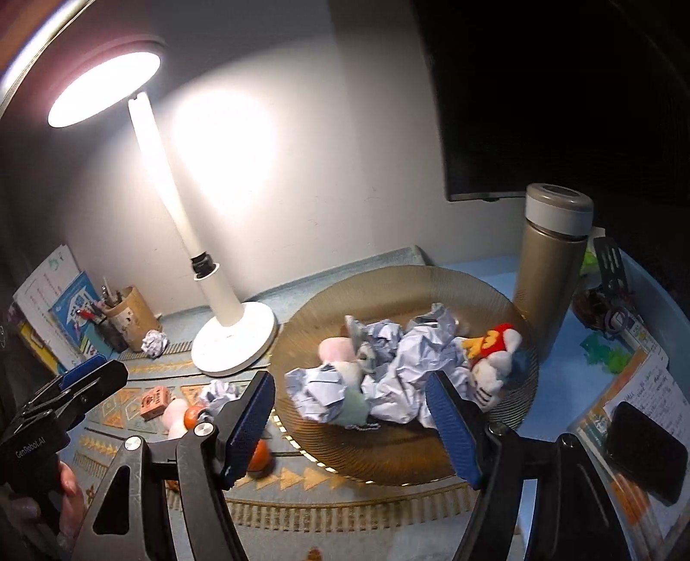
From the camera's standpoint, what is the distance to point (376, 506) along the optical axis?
0.628 feet

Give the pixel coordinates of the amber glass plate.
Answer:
(388, 458)

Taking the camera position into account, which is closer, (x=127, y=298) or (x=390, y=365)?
(x=390, y=365)

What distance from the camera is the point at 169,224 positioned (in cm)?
37.8

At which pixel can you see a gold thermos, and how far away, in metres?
[548, 276], 0.192 metres

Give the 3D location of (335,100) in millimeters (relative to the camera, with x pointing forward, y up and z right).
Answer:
(284, 280, -18)

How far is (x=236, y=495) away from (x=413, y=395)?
8.54 inches

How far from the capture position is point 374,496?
200 mm

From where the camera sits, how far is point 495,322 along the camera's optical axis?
0.269 meters

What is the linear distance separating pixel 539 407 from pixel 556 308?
4.34 inches

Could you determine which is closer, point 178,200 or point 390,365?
point 390,365

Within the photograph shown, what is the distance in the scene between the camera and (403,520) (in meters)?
0.175

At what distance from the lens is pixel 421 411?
220 mm

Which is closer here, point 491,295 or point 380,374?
point 380,374

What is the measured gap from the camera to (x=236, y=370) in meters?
0.347

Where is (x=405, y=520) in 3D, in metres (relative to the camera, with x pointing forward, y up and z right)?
(0.175, -0.190, 0.050)

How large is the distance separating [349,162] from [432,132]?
131 millimetres

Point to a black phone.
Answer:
(645, 453)

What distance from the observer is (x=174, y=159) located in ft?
1.014

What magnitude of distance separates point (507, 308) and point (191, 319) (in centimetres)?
55.7

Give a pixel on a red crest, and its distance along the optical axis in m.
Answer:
[499,342], 0.208 m
